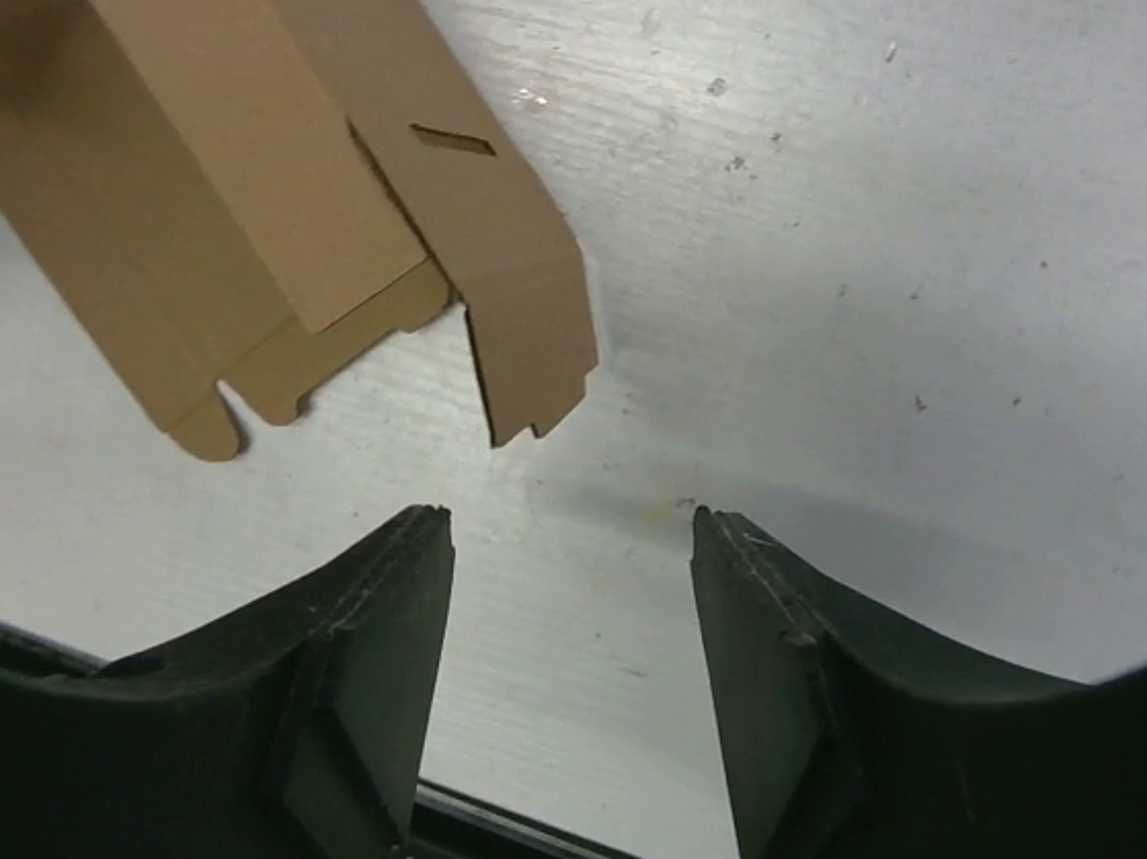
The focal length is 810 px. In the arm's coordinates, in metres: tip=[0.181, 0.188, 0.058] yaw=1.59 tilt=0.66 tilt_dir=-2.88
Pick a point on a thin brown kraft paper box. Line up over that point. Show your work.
Thin brown kraft paper box: at (29, 83)
Spot straight below the gripper: (604, 410)
Error right in the picture ≈ -0.159 m
Error up in the picture ≈ 0.082 m
Picture right, in the arm's axes = (cos(yaw), sin(yaw)) = (cos(1.59), sin(1.59)) = (-0.019, 1.000)
Picture up, in the arm's axes = (-sin(yaw), cos(yaw)) = (-1.000, -0.019)
Move = error right × picture right + error up × picture up = -0.159 × (-0.019, 1.000) + 0.082 × (-1.000, -0.019) = (-0.079, -0.161) m
New position = tip + move = (0.181, 0.188) + (-0.079, -0.161) = (0.102, 0.027) m
Distance to move = √((-0.079)² + (-0.161)²) = 0.179 m
Lined up before moving (within 0.02 m)? 0.179 ≥ 0.02, so no
